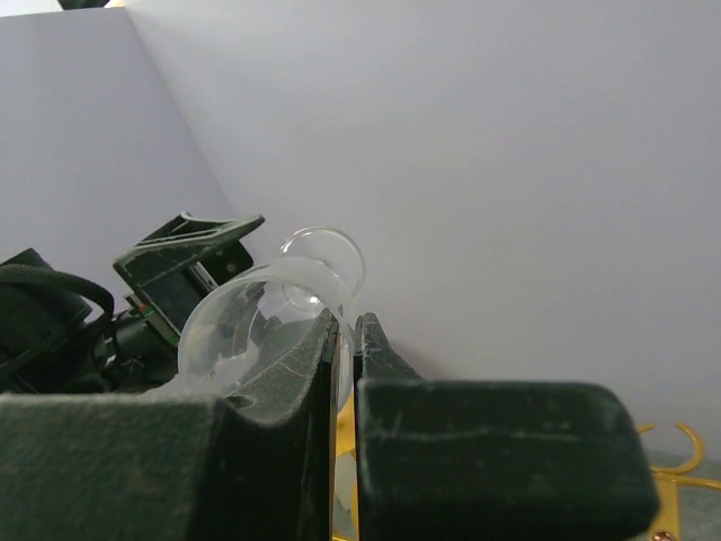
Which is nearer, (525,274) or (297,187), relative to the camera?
(525,274)

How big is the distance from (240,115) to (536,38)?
1.571 ft

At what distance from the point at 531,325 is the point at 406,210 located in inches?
9.39

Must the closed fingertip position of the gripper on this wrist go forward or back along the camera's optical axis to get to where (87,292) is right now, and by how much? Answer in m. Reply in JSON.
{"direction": "forward", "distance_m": 0.155}

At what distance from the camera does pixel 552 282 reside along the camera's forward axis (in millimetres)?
567

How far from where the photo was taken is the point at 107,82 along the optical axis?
2.360 ft

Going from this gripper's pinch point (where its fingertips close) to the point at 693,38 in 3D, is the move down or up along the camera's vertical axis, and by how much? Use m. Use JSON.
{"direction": "up", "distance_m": 0.213}

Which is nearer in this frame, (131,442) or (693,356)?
(131,442)

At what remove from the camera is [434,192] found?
59.9 centimetres

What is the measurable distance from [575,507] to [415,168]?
589mm

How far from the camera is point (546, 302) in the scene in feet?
1.921

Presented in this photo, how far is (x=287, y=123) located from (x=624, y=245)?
1.624ft

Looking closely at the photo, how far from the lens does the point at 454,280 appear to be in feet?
2.139

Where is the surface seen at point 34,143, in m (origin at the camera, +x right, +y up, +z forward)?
(-0.487, 0.180, 0.638)

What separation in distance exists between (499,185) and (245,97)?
1.409 feet

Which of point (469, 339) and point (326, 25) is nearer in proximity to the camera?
point (326, 25)

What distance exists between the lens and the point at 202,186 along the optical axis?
824mm

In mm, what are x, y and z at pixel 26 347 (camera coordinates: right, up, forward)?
(-224, -53, 287)

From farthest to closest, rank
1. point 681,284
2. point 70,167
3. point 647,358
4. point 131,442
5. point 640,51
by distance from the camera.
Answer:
point 70,167
point 647,358
point 681,284
point 640,51
point 131,442

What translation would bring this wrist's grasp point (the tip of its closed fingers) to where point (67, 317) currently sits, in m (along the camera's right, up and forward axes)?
(-0.208, -0.018, 0.157)

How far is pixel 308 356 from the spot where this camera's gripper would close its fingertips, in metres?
0.044

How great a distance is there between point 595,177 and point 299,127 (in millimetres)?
420

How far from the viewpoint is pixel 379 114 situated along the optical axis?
0.587m

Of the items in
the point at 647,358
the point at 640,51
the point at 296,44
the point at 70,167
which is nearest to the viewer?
the point at 640,51

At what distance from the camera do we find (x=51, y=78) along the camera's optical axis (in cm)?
66.4

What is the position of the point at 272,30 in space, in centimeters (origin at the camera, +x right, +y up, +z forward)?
(-13.6, 33.1, 61.6)

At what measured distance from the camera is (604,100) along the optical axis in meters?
0.436
